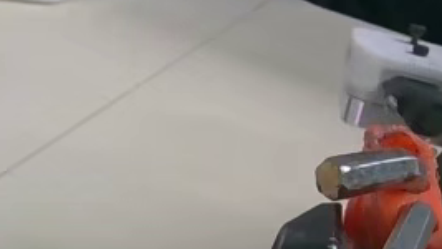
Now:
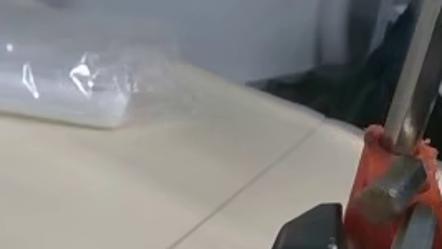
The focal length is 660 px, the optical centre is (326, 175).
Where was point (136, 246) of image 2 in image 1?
[78, 101]
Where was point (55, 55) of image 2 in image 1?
out of view
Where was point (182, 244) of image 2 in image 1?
[125, 99]
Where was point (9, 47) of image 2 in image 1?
out of view
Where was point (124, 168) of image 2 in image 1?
[67, 36]
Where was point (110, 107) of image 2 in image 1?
out of view
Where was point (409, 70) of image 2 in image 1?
moved
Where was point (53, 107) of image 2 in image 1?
out of view
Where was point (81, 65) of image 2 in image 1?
out of view
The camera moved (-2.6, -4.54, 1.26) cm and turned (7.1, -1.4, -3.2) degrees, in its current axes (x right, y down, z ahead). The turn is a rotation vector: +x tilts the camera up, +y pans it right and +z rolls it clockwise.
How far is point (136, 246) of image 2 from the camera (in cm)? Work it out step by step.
In image 1: (78, 101)
Lens distortion: small
Without the rotation = (78, 101) rotated by (-7.1, 1.4, 3.2) degrees = (100, 170)
Shift in y = 170 - 246 = -76 px
Pixels from centre = 170 - 175 = -5 px
Depth = (focal length · move down - pixels from centre · move ahead) / shift = (660 · (-4.54) - (-5) · 1.26) / (-76) = (-2996.4 - (-6.3)) / (-76) = -2990.1 / (-76) = 39.3 cm
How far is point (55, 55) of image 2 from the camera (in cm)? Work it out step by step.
In image 1: out of view, so can't triangulate
Depth ≈ 50.0 cm
